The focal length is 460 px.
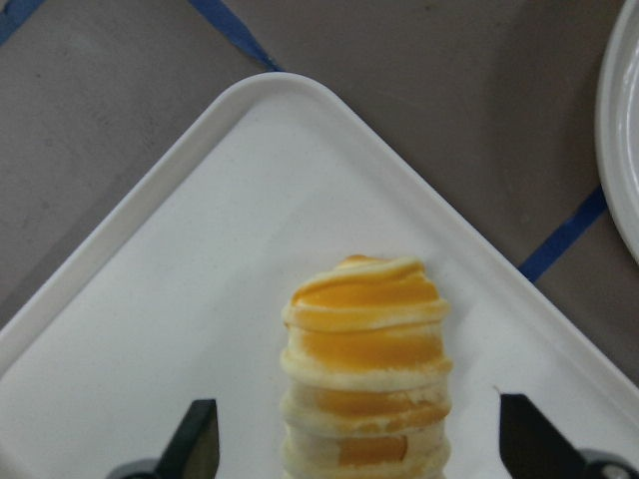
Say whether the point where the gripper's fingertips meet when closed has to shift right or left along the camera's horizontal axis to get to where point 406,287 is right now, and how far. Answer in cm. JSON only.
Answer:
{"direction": "right", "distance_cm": 2.1}

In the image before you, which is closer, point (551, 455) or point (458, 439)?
point (551, 455)

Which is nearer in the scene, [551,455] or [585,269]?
[551,455]

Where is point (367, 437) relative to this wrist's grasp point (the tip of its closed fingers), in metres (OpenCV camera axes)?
(0.005, 0.013, 0.005)

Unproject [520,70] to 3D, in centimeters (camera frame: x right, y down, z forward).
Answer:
(8.7, -7.4, 20.3)

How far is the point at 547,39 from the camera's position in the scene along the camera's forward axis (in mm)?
203

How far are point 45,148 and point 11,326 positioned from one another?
0.079 metres

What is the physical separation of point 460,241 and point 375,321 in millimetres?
60

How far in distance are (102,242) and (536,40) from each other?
20.8cm

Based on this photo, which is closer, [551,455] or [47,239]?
[551,455]

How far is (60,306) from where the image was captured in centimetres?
20.1

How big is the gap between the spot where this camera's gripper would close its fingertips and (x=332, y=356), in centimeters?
1.9

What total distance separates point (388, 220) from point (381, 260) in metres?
0.026

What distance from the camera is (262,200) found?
7.94 inches

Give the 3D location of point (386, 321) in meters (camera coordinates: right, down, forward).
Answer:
(0.024, 0.030, 0.170)

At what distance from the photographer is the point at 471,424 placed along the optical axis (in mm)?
209

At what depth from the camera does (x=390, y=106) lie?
20.2 cm

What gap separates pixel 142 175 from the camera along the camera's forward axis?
202mm

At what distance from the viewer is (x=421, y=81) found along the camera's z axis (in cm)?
20.2

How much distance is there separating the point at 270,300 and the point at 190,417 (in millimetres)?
78

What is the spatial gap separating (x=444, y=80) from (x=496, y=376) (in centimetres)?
13.3

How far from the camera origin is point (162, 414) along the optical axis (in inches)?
8.07

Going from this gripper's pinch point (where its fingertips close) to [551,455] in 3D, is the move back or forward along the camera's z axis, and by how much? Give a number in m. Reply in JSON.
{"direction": "back", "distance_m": 0.048}

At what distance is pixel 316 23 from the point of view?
200 mm

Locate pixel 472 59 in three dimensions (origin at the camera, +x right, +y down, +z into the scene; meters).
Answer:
(0.066, -0.079, 0.202)
